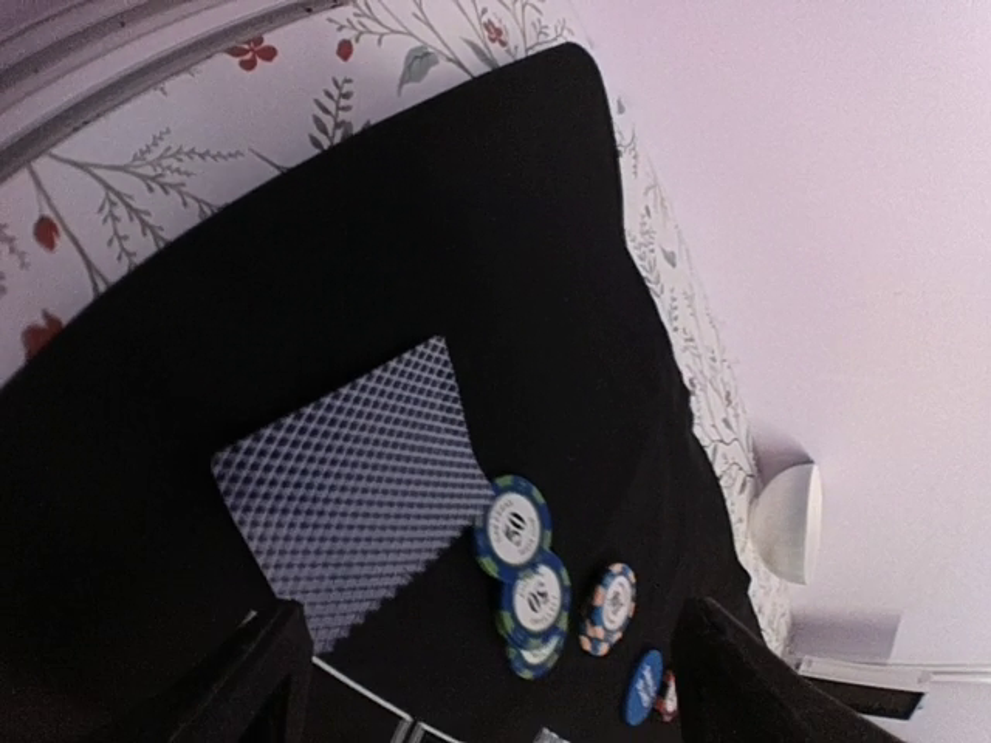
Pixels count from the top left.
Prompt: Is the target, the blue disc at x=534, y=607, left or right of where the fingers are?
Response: Right.

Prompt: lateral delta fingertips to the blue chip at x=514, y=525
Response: 0.3 in right.

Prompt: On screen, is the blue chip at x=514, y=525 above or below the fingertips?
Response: Above.

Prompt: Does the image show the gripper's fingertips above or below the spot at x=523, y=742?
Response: Above.

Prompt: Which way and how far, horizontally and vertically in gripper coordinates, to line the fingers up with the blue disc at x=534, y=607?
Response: 0.6 in right, then 3.0 in down.

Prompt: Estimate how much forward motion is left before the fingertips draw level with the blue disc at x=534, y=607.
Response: About 2.6 in.

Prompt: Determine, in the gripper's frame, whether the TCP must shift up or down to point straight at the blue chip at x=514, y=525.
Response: Down.

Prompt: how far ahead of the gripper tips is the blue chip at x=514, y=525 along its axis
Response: About 3.2 in.

